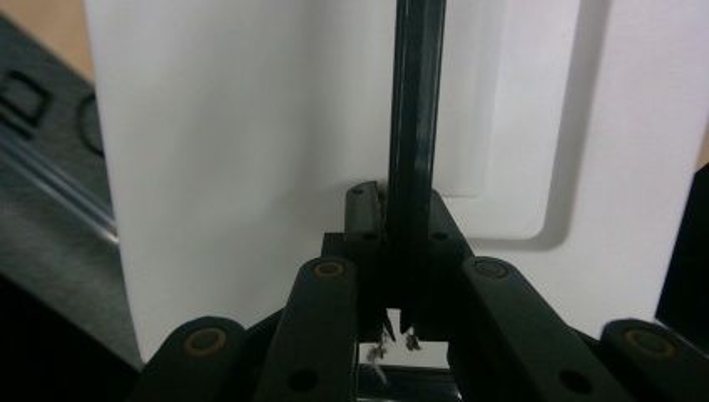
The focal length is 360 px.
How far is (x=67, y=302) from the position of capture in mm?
978

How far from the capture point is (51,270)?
3.124ft

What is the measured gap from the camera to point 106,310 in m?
0.984

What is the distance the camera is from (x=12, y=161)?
0.863 m

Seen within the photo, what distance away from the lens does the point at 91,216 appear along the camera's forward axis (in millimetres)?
911

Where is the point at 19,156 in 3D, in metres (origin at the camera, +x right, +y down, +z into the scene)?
(-0.801, -0.107, 0.860)

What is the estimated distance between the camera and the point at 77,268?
0.951 meters

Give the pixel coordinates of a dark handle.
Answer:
(413, 126)

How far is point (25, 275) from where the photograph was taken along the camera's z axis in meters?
0.956

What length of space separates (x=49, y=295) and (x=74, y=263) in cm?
12.9

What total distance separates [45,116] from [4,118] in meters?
0.096

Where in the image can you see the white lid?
[251,151]

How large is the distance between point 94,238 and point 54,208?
4.58 inches

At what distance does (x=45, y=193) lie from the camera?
89.0 cm

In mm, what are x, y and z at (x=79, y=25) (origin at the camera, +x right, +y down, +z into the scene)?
(-176, -112, 230)
